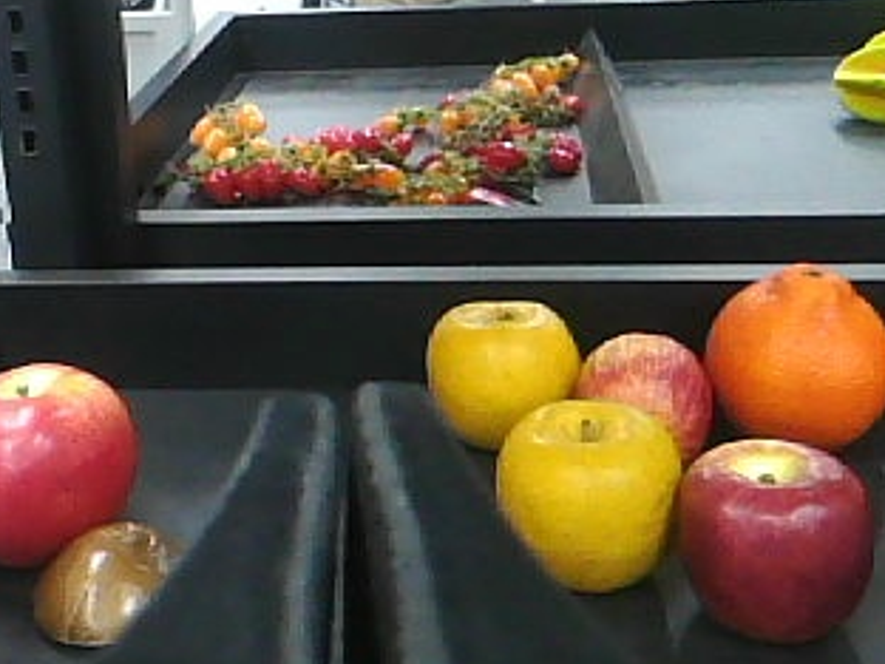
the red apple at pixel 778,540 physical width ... 3.0 inches.
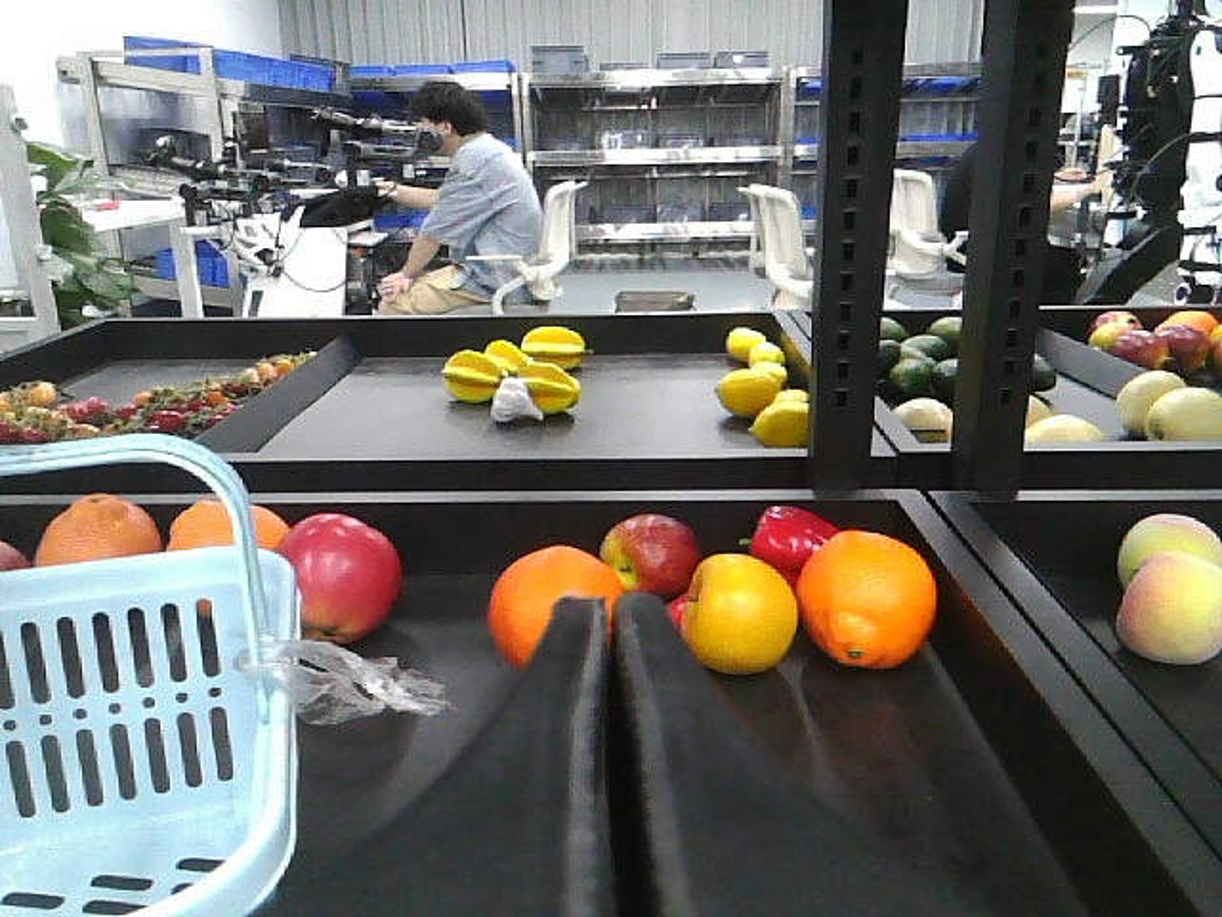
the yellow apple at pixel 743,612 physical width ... 3.1 inches.
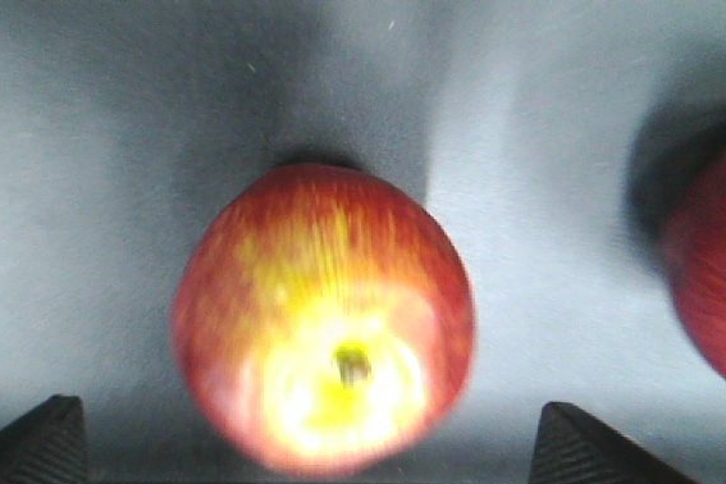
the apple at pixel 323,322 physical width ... 2.7 inches.
